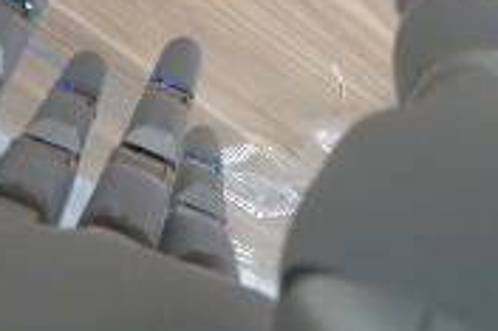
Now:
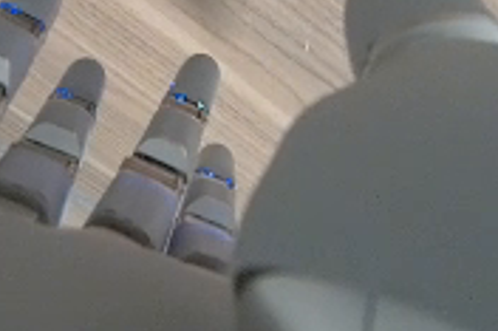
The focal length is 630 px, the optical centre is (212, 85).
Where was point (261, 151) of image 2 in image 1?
[284, 7]
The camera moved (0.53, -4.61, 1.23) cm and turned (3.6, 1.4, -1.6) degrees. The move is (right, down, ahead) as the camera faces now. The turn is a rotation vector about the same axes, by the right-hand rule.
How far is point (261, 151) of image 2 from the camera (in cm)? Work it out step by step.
Same point in image 1: (284, 7)
Lens distortion: small, but non-square pixels can throw off triangulation
Depth: about 31.4 cm
